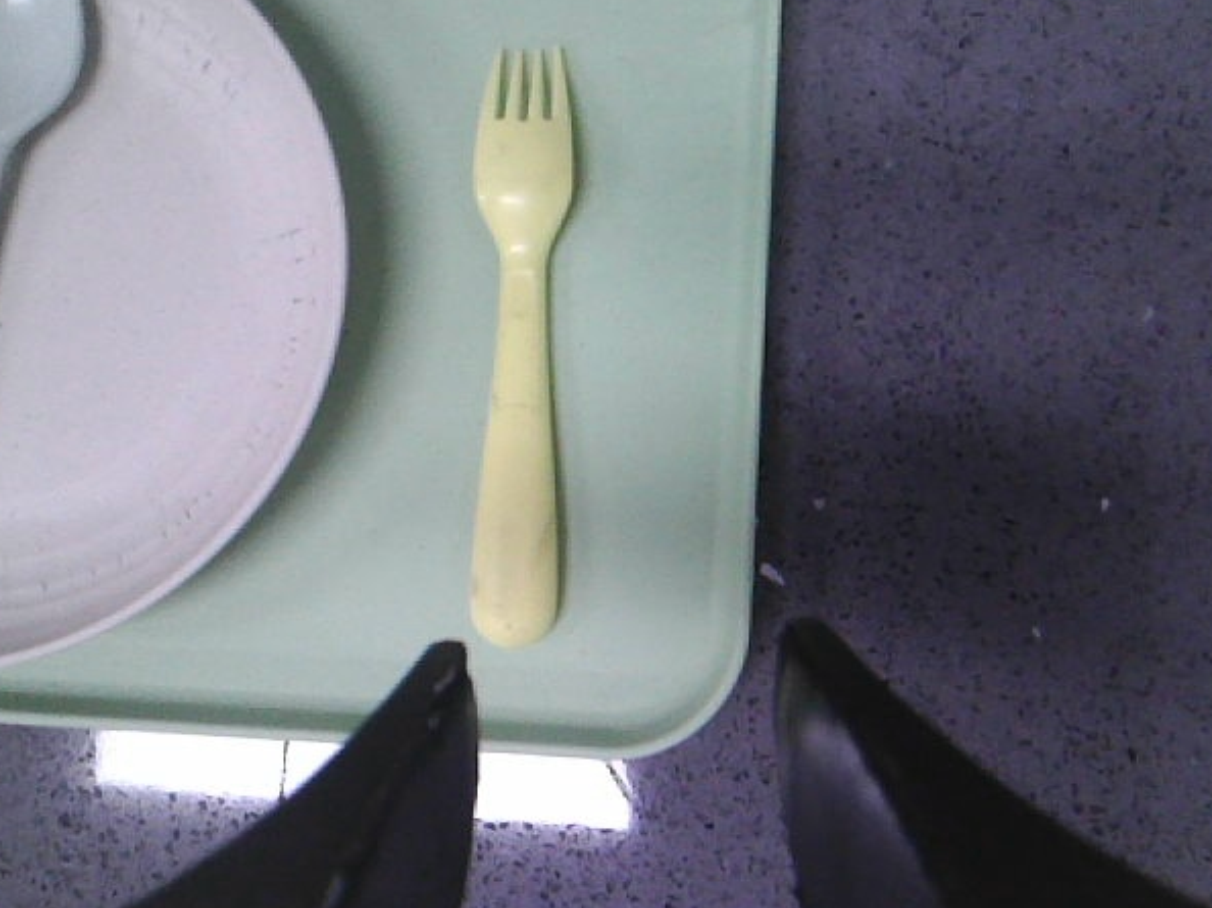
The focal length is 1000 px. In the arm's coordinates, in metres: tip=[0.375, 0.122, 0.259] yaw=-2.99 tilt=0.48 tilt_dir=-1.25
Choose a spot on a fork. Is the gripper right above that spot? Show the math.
Fork: pixel (525, 125)
Where the gripper would land: (688, 623)
Gap right in the picture ≈ -0.038 m
Gap up in the picture ≈ 0.129 m
Picture right, in the arm's axes = (cos(yaw), sin(yaw)) = (cos(-2.99), sin(-2.99)) = (-0.989, -0.151)
Picture up, in the arm's axes = (-sin(yaw), cos(yaw)) = (0.151, -0.989)
Move = gap right × picture right + gap up × picture up = -0.038 × (-0.989, -0.151) + 0.129 × (0.151, -0.989) = (0.057, -0.122) m
Goal = tip + move = (0.375, 0.122) + (0.057, -0.122) = (0.432, 0.000) m
Length of the move = √(0.057² + (-0.122)²) = 0.135 m
Lined up (within 0.02 m)? 0.135 ≥ 0.02, so no
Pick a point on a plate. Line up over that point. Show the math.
Plate: pixel (166, 294)
Where the gripper would land: (688, 623)
Gap right in the picture ≈ -0.132 m
Gap up in the picture ≈ 0.087 m
Picture right, in the arm's axes = (cos(yaw), sin(yaw)) = (cos(-2.99), sin(-2.99)) = (-0.989, -0.151)
Picture up, in the arm's axes = (-sin(yaw), cos(yaw)) = (0.151, -0.989)
Move = gap right × picture right + gap up × picture up = -0.132 × (-0.989, -0.151) + 0.087 × (0.151, -0.989) = (0.144, -0.066) m
Goal = tip + move = (0.375, 0.122) + (0.144, -0.066) = (0.519, 0.056) m
Length of the move = √(0.144² + (-0.066)²) = 0.158 m
Lined up already (within 0.02 m)? 0.158 ≥ 0.02, so no
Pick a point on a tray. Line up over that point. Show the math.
Tray: pixel (292, 631)
Where the gripper would land: (688, 623)
Gap right in the picture ≈ -0.101 m
Gap up in the picture ≈ 0.000 m
Picture right, in the arm's axes = (cos(yaw), sin(yaw)) = (cos(-2.99), sin(-2.99)) = (-0.989, -0.151)
Picture up, in the arm's axes = (-sin(yaw), cos(yaw)) = (0.151, -0.989)
Move = gap right × picture right + gap up × picture up = -0.101 × (-0.989, -0.151) + 0.000 × (0.151, -0.989) = (0.100, 0.015) m
Goal = tip + move = (0.375, 0.122) + (0.100, 0.015) = (0.475, 0.137) m
Length of the move = √(0.100² + 0.015²) = 0.101 m
Lined up already (within 0.02 m)? 0.101 ≥ 0.02, so no
